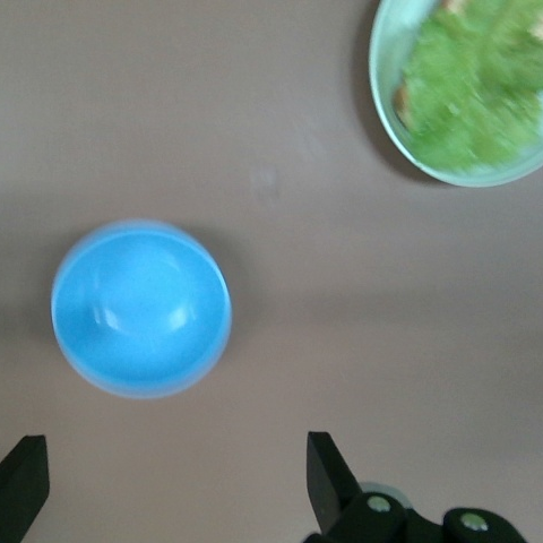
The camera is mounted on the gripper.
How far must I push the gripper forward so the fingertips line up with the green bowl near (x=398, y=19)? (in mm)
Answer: about 194 millimeters
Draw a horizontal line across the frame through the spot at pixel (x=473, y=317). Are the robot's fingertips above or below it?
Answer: below
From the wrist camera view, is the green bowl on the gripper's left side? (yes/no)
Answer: no
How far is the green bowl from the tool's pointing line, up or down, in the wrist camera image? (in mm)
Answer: 245 millimeters up
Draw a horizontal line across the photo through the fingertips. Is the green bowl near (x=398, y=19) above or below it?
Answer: above
